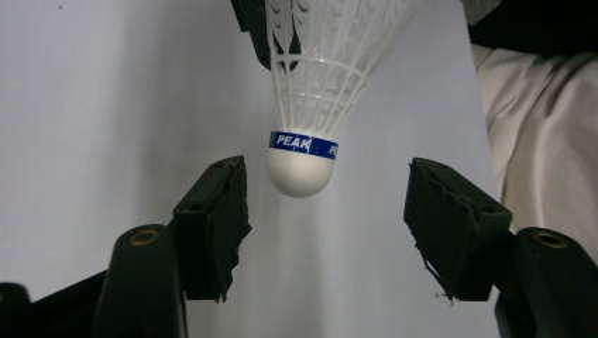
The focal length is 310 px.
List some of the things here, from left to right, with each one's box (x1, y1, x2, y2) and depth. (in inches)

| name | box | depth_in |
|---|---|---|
| black cloth | [470, 0, 598, 56] | 11.0 |
| beige cloth | [474, 46, 598, 262] | 9.1 |

